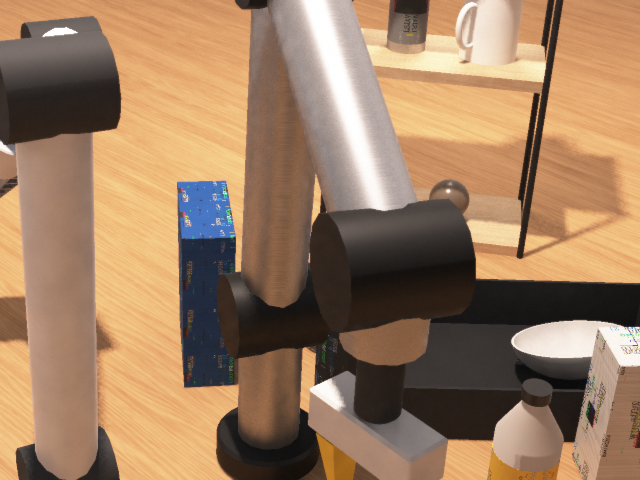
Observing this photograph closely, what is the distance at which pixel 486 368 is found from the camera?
1.423 metres

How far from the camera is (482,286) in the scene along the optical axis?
149.0 cm

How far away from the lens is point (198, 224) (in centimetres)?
128.9

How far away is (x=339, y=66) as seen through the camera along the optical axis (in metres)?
0.855

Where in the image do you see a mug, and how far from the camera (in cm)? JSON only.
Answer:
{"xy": [489, 31], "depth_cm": 159.7}

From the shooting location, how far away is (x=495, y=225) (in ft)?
5.775

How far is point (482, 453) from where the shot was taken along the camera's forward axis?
127.3cm

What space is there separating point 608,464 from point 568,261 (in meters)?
0.562

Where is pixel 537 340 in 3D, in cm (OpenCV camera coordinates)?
(29.6, 13.7, 144.9)

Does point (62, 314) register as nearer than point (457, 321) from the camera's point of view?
Yes

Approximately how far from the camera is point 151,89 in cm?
228.5

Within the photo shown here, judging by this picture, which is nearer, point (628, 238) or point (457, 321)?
point (457, 321)

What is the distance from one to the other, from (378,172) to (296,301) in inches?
13.19

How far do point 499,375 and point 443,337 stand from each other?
0.354 feet

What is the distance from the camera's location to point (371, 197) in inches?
31.75

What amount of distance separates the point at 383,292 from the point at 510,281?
74.7 centimetres

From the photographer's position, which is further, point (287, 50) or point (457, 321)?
point (457, 321)

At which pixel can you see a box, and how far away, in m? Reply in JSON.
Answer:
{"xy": [201, 277], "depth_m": 1.285}

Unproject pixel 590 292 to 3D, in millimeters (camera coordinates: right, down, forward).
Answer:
(381, 74, 1499)
